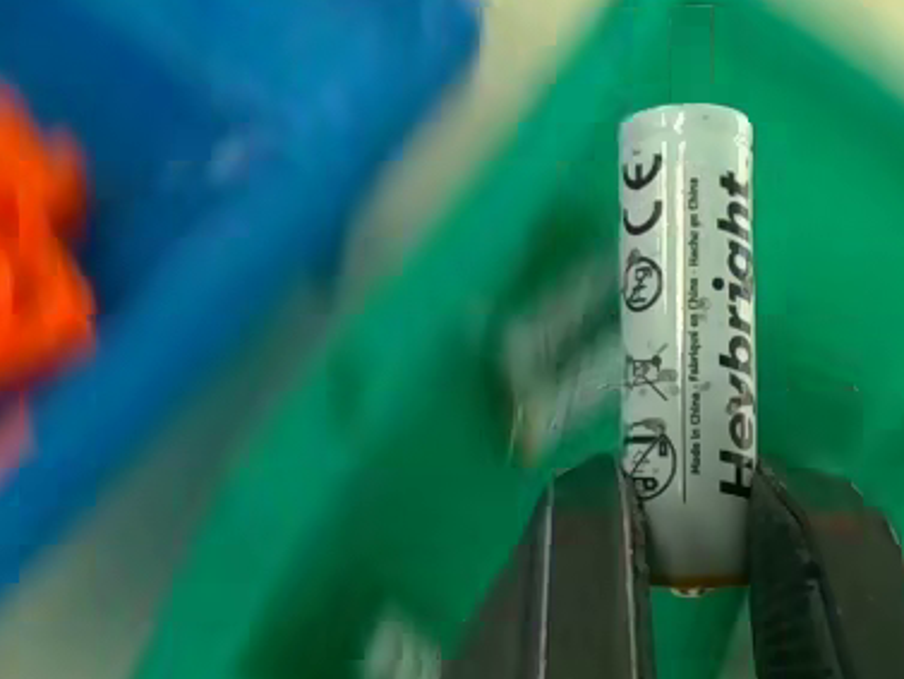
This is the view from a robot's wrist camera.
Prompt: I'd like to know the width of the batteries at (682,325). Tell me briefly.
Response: I'd say 1.4 centimeters.

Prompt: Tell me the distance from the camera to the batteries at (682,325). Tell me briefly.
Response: I'd estimate 9.7 centimeters.

